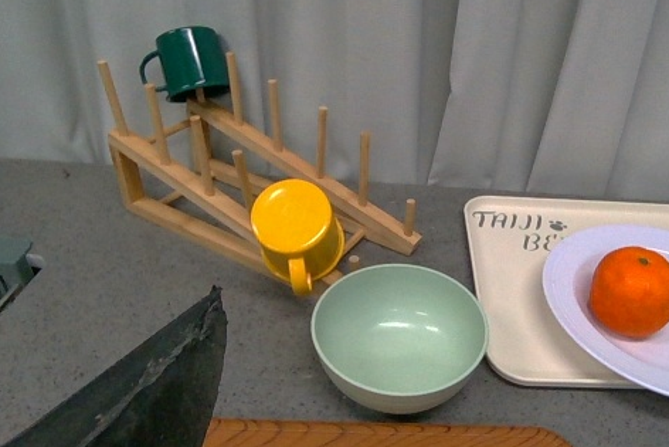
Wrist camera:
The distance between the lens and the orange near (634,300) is 47.3 cm.
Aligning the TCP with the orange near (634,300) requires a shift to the right.
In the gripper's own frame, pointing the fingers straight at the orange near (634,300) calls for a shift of 18.3 cm to the right and 23.3 cm down.
